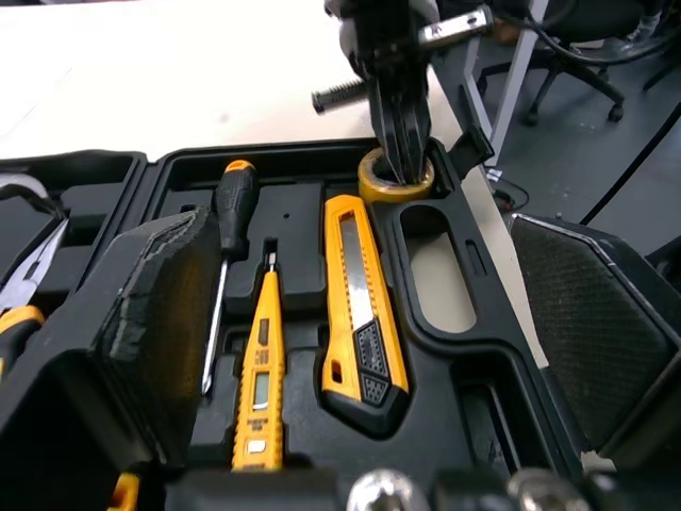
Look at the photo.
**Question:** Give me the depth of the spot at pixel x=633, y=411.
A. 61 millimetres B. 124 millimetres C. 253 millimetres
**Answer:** A. 61 millimetres

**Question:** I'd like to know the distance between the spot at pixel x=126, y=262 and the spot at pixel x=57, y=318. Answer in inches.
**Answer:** 0.5 inches

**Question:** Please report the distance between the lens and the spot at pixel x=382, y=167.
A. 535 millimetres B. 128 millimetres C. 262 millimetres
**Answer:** C. 262 millimetres

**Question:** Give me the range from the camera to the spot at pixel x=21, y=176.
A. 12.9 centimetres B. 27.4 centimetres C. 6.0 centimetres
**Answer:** B. 27.4 centimetres

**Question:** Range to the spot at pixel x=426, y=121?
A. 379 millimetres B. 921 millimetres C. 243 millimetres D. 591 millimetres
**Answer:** C. 243 millimetres

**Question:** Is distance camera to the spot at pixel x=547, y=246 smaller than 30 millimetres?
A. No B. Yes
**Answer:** A. No

